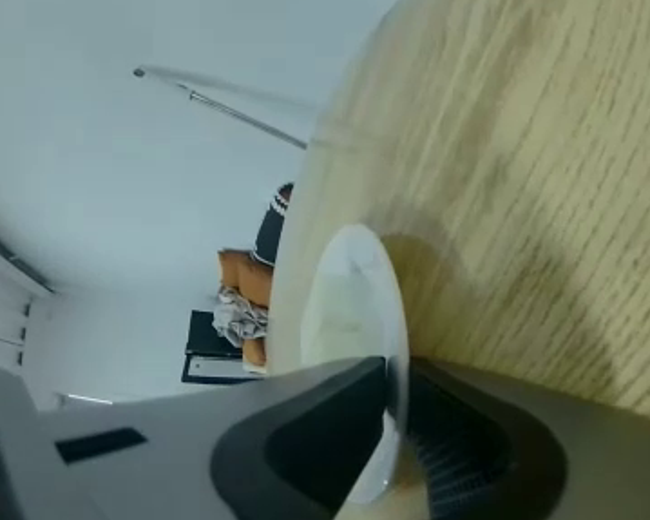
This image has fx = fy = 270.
which farther the surface at column 382, row 149 or the surface at column 527, row 91	the surface at column 382, row 149
the surface at column 431, row 220 range from camera	11.2 cm
the surface at column 477, row 82 depth estimate	9.1 cm
the surface at column 254, row 312 depth from viewpoint	171.5 cm
